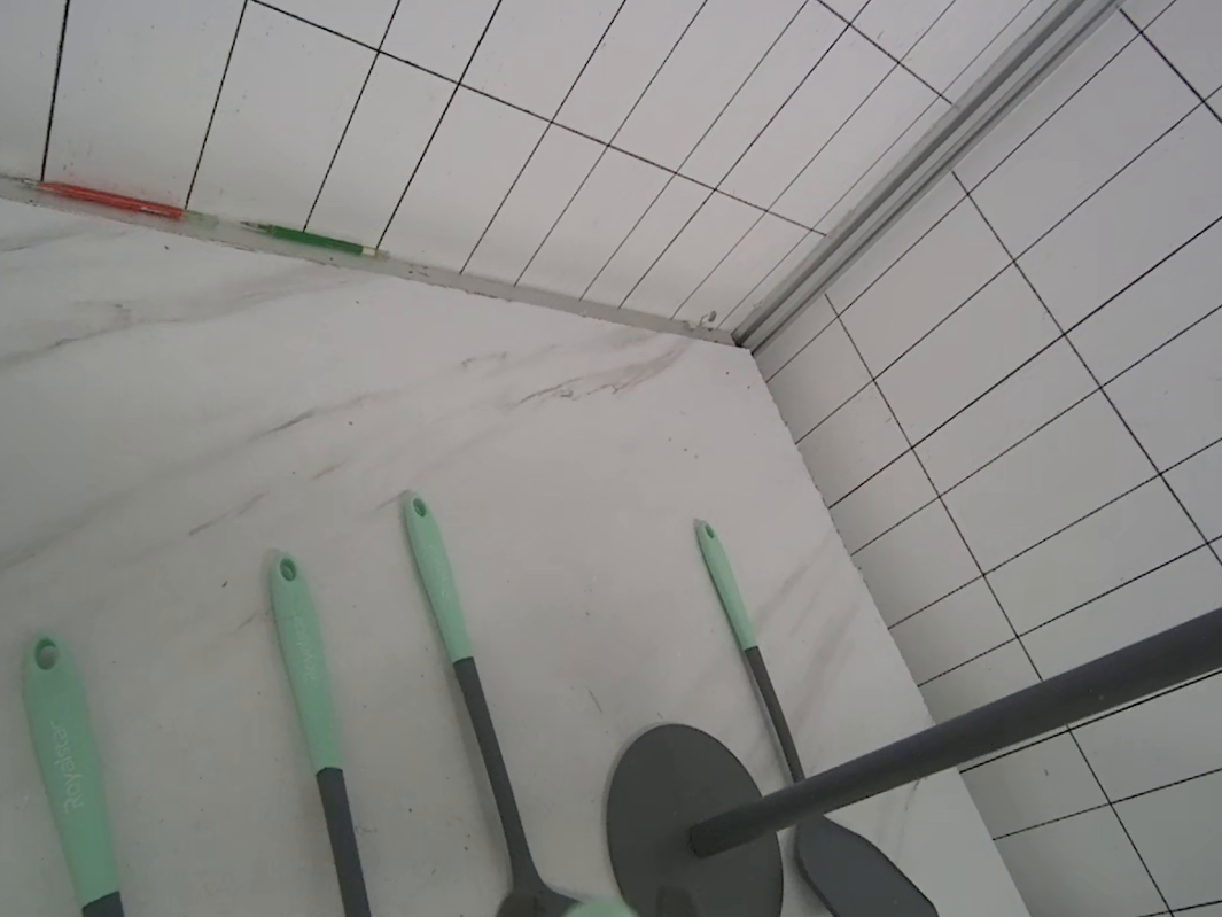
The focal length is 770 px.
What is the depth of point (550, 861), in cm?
42.3
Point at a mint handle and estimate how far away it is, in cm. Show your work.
Location: (54, 694)
Endpoints: (38, 635), (101, 897)
Span in pixels = sqrt((101 - 38)**2 + (897 - 635)**2) = 269 px
Real span ~ 10.4 cm
Distance = focal length * real span / span in pixels = 770 * 10.4 / 269 = 29.8 cm
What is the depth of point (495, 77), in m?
0.53
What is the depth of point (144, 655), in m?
0.35
